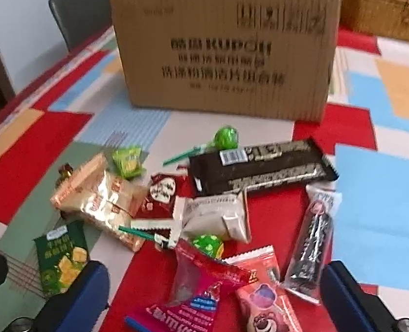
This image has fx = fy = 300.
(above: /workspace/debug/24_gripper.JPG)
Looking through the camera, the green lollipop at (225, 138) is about 28.7 centimeters away.
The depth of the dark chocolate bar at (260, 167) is 26.3 centimeters.
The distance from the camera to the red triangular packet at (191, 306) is 16.8 centimeters.
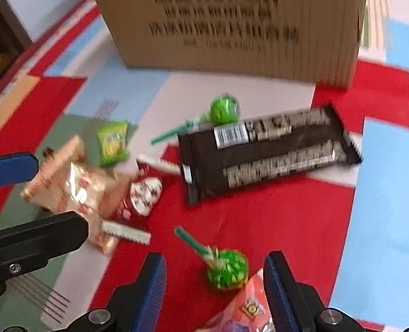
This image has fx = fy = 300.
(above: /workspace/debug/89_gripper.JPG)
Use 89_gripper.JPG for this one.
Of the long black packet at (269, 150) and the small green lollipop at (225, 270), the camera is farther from the long black packet.
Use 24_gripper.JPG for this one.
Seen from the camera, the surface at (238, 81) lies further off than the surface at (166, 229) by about 7.9 centimeters.
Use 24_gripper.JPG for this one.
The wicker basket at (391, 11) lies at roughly 48.8 centimeters from the camera.
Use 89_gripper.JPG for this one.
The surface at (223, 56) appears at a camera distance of 25.9 centimeters.
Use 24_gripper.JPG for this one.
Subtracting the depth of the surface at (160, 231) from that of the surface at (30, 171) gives 8.4 centimeters.
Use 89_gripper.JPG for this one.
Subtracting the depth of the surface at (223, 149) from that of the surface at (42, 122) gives 9.4 centimeters.
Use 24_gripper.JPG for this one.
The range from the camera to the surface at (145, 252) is 22.9 centimeters.
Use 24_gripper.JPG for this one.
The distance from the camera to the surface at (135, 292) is 20.5 centimeters.
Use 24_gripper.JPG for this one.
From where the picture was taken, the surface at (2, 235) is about 24.9 centimeters away.
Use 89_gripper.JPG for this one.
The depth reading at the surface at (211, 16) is 22.3 centimeters.
